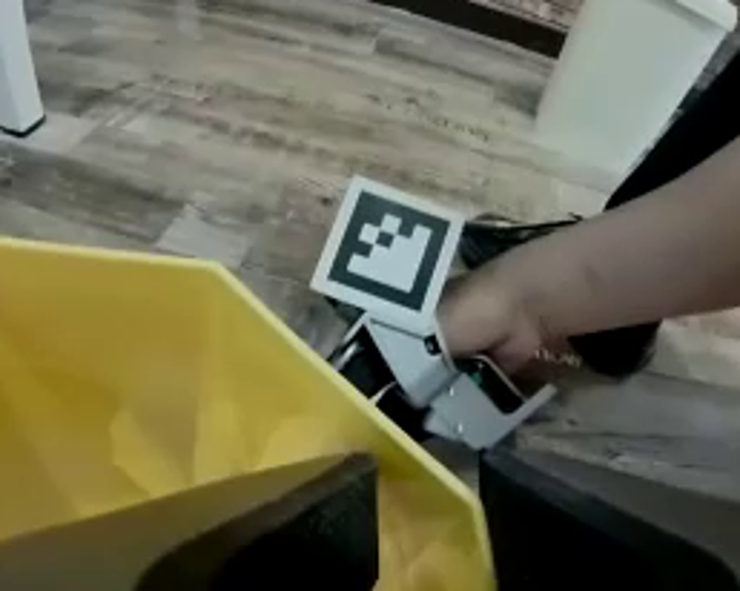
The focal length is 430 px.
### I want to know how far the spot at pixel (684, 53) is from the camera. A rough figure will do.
0.59 meters

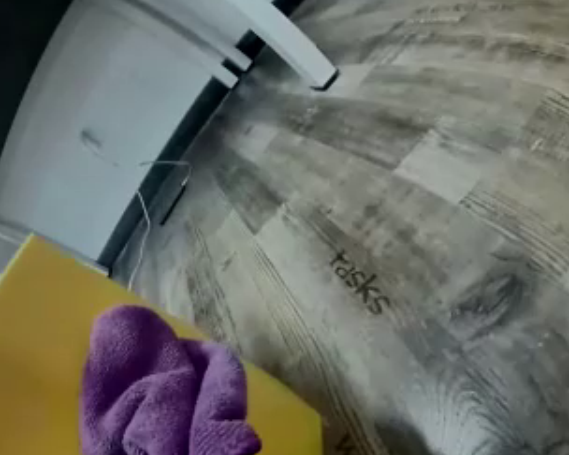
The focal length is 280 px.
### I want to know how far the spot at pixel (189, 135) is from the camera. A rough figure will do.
1.24 meters

